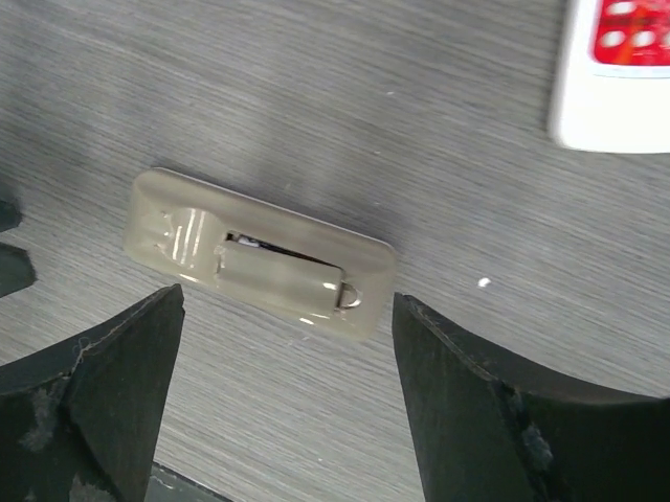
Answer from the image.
How far is the spot at pixel (83, 311) from me, looking through this camera (inches)? Return JSON.
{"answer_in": 9.9}
Going by depth from the camera, is the spot at pixel (190, 341) the nearer one relative to the spot at pixel (603, 179)? Return JSON.
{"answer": false}
Measure how far the spot at pixel (376, 386) and the spot at pixel (186, 302) are from each other. In inches, please. Return JSON.
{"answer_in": 4.4}
